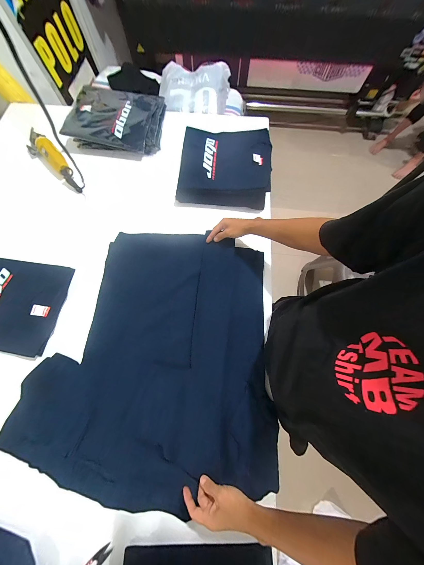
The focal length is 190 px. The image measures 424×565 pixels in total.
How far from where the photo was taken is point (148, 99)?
0.814m

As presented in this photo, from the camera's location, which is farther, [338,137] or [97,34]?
[338,137]

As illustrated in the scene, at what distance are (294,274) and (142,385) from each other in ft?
5.151

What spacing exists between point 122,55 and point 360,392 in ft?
9.720

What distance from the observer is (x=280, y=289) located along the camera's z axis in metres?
1.826

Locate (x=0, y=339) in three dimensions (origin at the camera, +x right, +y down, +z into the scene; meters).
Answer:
(-0.634, 0.172, 0.573)

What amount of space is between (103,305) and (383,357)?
70.2cm

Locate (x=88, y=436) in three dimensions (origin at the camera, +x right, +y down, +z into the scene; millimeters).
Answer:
(-312, 390, 484)

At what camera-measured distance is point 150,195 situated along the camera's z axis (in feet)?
2.722

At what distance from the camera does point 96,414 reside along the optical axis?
19.92 inches

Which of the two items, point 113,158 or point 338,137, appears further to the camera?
point 338,137

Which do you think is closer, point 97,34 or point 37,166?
point 37,166

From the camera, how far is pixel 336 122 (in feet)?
6.238

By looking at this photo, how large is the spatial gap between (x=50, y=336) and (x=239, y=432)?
2.046ft

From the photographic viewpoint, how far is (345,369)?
26.5 cm

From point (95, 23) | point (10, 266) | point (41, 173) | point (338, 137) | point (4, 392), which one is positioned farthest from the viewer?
point (338, 137)

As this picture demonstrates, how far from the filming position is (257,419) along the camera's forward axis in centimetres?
51.9

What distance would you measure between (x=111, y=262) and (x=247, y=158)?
623mm

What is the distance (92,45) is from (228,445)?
2811 millimetres

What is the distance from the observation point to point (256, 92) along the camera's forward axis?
5.937ft

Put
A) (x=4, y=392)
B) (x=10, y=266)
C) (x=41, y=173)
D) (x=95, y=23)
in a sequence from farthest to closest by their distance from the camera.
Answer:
(x=95, y=23)
(x=41, y=173)
(x=10, y=266)
(x=4, y=392)

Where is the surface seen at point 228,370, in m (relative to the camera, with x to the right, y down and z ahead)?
(0.050, 0.259, 0.562)

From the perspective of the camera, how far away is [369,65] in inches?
57.59
